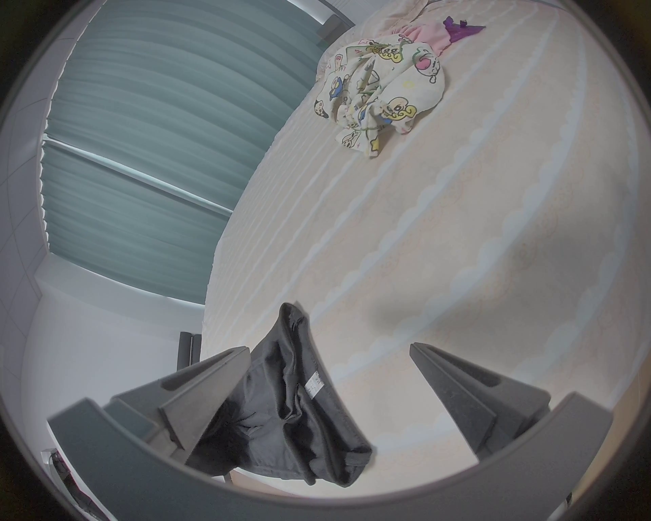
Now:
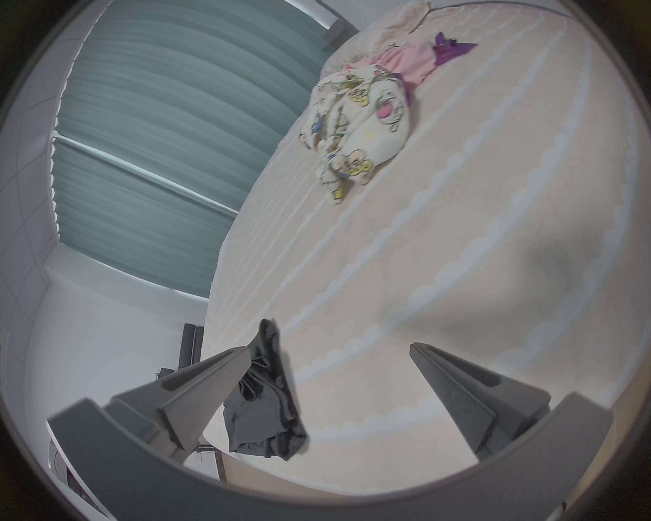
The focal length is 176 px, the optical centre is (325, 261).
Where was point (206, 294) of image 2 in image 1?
[203, 299]
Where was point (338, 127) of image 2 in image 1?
[366, 86]
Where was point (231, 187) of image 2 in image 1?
[226, 185]
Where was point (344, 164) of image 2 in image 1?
[386, 109]
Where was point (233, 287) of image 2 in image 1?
[235, 282]
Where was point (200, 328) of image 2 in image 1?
[198, 336]
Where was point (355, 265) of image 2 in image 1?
[420, 208]
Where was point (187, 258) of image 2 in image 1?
[181, 262]
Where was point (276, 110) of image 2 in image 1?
[273, 105]
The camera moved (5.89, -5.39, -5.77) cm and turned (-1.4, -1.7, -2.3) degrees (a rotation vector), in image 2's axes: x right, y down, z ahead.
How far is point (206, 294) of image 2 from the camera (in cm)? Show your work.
Same point in image 1: (203, 299)
Lens distortion: too large to triangulate
Estimated depth ≈ 227.1 cm
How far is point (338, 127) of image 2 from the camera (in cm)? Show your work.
Same point in image 1: (366, 86)
Lens distortion: too large to triangulate
Estimated depth ≈ 25.2 cm
